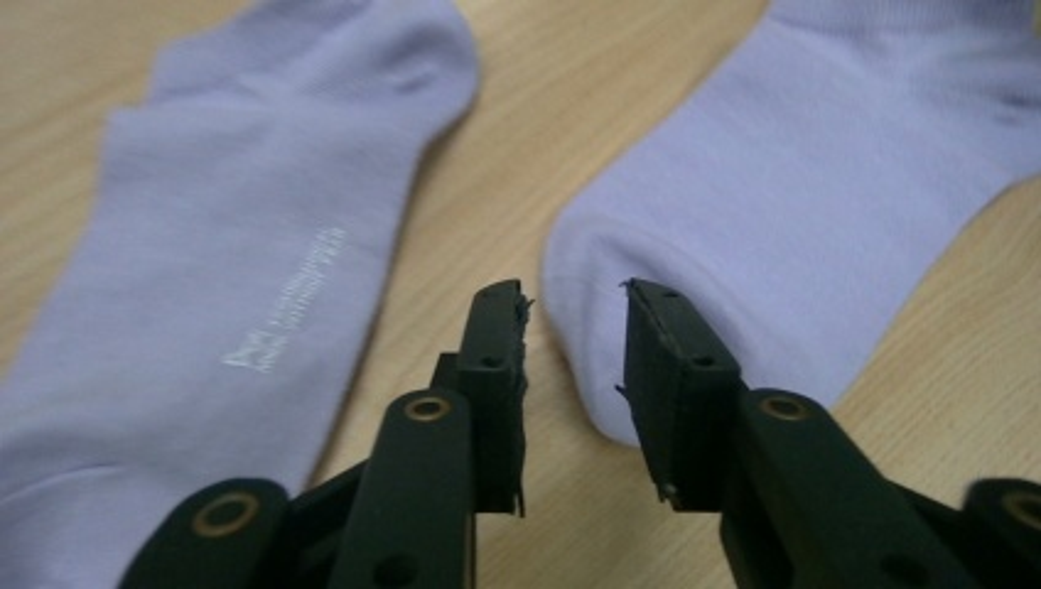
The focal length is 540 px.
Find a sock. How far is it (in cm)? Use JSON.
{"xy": [786, 202], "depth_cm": 14.5}
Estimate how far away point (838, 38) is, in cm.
16.9
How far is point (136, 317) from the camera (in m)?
0.13
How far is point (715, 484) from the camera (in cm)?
7.3
